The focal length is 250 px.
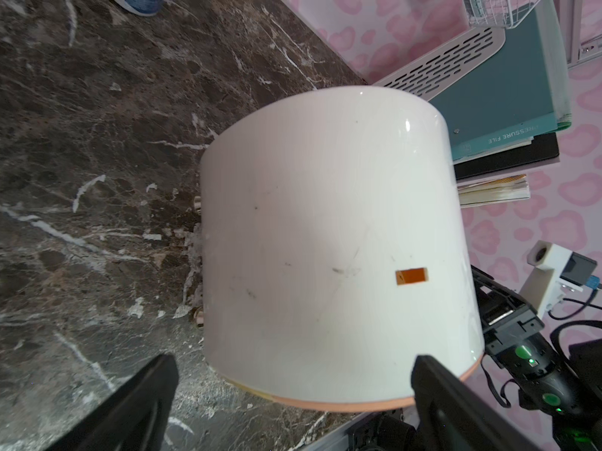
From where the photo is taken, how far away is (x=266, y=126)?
0.159 meters

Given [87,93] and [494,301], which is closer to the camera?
[87,93]

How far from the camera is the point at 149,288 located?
10.35 inches

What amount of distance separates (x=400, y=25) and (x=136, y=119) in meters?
0.550

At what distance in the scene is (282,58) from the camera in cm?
45.0

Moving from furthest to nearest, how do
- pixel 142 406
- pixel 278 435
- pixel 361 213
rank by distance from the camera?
1. pixel 278 435
2. pixel 361 213
3. pixel 142 406

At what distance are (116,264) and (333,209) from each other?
0.754 ft

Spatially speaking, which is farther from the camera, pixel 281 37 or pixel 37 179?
pixel 281 37

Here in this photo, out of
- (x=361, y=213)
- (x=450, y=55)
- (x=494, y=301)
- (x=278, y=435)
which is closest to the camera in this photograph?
(x=361, y=213)

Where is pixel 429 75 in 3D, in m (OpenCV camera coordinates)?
(0.253, -0.279, 0.507)

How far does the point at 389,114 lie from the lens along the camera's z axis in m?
0.155

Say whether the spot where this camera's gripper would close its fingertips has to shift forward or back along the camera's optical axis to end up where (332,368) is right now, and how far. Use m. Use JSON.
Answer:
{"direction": "forward", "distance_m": 0.041}

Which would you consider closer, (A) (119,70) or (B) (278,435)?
(A) (119,70)

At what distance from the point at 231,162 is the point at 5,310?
0.213 meters

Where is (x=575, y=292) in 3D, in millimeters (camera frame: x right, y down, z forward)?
(307, 70, 292)

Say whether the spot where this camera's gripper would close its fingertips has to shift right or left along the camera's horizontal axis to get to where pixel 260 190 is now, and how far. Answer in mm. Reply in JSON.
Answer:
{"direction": "left", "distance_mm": 23}

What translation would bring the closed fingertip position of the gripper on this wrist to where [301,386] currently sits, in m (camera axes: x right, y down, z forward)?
(0.003, 0.032, 0.044)

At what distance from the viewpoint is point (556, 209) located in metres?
0.625

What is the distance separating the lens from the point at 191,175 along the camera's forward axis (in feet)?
1.013

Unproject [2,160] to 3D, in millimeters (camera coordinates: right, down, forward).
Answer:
(-244, -50, 199)

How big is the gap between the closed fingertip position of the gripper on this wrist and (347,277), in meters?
0.058

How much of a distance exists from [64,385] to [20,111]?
0.224m

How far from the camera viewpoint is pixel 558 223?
2.037 feet

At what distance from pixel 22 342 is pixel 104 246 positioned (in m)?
0.089

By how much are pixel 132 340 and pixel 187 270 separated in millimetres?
82

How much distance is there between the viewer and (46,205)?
21.4 cm

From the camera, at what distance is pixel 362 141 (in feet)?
0.488
